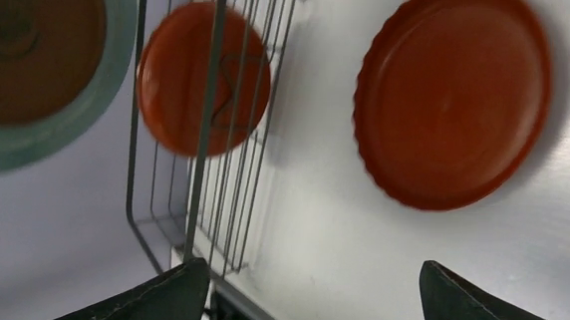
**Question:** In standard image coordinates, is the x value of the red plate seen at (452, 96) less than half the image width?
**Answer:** no

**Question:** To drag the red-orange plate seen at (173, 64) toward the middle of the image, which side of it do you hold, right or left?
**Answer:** right

